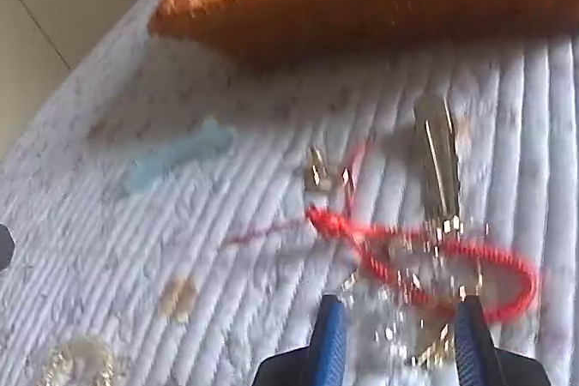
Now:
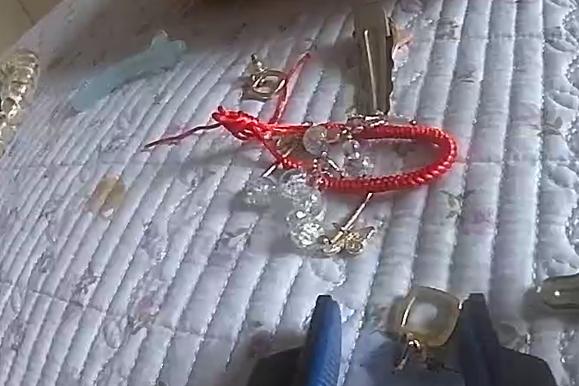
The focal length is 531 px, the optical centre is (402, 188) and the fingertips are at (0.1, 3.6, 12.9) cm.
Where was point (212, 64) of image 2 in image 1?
[267, 148]
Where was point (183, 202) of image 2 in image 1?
[261, 311]
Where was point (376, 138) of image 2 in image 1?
[460, 254]
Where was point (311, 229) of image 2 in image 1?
[400, 349]
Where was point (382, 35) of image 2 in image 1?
[444, 127]
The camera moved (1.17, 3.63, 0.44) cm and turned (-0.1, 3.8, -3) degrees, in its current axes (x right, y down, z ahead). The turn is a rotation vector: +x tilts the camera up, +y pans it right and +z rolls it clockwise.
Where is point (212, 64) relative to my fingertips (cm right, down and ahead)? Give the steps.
Match in image 1: (267, 148)
Lens distortion: too large to triangulate
Estimated depth ≈ 24.0 cm
Right of the camera ≈ -9.2 cm
Down from the camera ≈ -6.0 cm
Offset = (right, down, depth) - fingertips = (-9.2, -6.0, 24.0) - (0.1, 3.6, 12.9) = (-9.3, -9.6, 11.1) cm
Is that point where the fingertips would close? no
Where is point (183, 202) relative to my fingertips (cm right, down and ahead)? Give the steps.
Match in image 1: (261, 311)
Lens distortion: noticeable, but triangulation still works here
Corrected for the turn = (261, 311) rotated by (0.1, -3.8, 3) degrees = (216, 304)
Disparity in y = 304 - 202 = 102 px
Pixels from centre = 304 - 188 = 116 px
Depth = (focal length * move down - pixels from centre * move ahead) / disparity = (531 * 3.63 - 116 * 0.44) / 102 = (1927.53 - 51.04) / 102 = 1876.49 / 102 = 18.4 cm
Right of the camera ≈ -8.1 cm
Down from the camera ≈ 0.5 cm
Offset = (right, down, depth) - fingertips = (-8.1, 0.5, 18.4) - (0.1, 3.6, 12.9) = (-8.2, -3.1, 5.5) cm
Is that point where the fingertips would close? no
